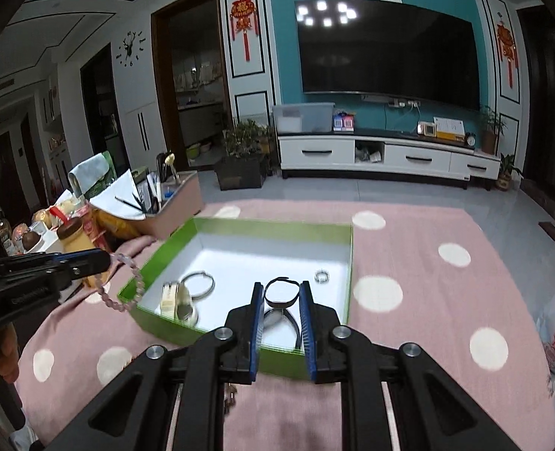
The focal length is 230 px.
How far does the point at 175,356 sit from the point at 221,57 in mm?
2402

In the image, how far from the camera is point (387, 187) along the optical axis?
164.5 centimetres

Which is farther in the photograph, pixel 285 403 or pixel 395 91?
pixel 395 91

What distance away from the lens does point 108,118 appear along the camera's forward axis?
113.83 inches

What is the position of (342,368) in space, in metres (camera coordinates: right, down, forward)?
(0.020, 0.044, 0.059)

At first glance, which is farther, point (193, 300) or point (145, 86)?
point (145, 86)

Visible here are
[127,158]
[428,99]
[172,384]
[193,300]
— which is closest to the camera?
[172,384]

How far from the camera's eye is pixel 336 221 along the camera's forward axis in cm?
47.5

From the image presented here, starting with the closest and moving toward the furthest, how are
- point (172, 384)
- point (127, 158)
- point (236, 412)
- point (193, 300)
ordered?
point (172, 384)
point (236, 412)
point (193, 300)
point (127, 158)

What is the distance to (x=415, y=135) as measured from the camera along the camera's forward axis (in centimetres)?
157.4

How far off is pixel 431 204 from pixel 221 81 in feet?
12.259

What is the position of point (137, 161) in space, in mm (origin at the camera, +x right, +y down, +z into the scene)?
(-1888, -868, 2621)

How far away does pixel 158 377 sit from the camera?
4.9 cm

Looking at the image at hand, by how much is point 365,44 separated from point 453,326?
2071mm

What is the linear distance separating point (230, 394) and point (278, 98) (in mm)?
2128

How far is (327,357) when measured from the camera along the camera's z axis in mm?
65

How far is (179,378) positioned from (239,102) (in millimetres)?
2270

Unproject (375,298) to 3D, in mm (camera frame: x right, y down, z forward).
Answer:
(136, 102, 291)

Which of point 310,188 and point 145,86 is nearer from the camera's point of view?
point 310,188

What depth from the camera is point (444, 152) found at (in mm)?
1436

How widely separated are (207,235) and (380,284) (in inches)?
11.99

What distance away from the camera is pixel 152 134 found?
2.355m

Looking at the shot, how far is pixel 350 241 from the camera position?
311mm
